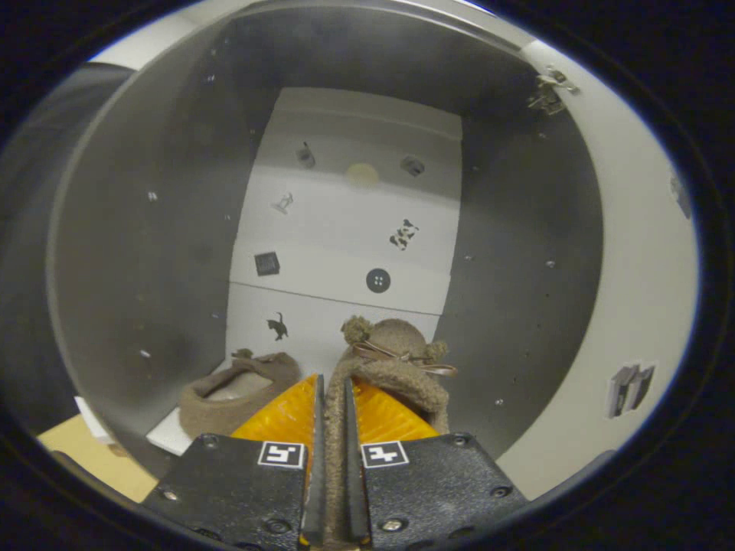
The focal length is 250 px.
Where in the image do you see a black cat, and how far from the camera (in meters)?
(277,327), 0.354 meters

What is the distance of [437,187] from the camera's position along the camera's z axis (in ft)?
1.207

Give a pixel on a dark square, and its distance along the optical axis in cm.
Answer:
(266, 263), 34.5 cm

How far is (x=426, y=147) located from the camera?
0.360 metres

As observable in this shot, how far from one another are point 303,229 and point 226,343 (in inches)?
9.81

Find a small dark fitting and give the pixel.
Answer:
(629, 389)

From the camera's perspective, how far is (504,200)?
10.04 inches

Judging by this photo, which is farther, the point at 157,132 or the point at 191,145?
the point at 191,145

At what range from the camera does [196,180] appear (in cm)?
19.7

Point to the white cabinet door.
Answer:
(629,306)

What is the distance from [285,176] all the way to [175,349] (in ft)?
1.046

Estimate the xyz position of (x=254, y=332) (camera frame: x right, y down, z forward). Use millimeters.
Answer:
(-175, 104, 350)

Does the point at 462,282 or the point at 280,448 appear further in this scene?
the point at 462,282

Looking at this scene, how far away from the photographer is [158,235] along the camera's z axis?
0.160 meters

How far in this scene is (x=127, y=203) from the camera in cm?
11.1

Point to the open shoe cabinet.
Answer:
[155,252]

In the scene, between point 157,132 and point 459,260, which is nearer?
point 157,132

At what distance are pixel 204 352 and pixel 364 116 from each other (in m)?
0.501

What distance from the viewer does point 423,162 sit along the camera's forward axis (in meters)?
0.362

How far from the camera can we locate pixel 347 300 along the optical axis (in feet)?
1.193

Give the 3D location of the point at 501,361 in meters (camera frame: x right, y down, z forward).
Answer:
(0.141, 0.098, 0.209)

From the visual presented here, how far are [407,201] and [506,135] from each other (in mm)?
203

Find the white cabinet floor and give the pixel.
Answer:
[170,438]
